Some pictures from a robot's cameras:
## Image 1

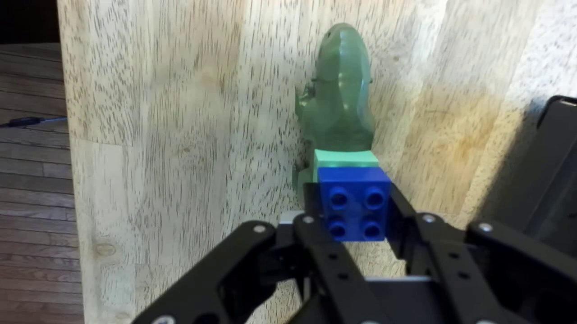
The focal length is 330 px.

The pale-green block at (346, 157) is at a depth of 0.17 m.
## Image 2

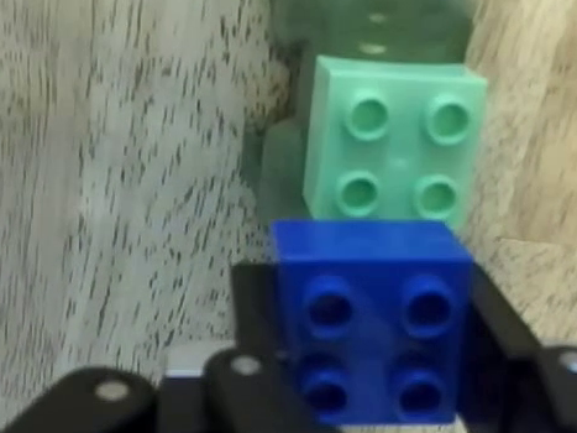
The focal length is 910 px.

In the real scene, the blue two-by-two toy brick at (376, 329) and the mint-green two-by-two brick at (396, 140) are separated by 0.04 m, point to point.
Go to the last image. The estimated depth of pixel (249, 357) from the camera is 0.13 m.
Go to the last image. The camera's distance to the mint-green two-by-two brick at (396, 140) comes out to 0.18 m.
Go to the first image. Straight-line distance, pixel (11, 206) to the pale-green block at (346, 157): 1.48 m.
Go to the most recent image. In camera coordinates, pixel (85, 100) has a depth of 0.24 m.
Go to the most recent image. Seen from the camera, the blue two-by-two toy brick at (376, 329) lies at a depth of 0.16 m.
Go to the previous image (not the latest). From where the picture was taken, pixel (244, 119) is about 0.23 m away.
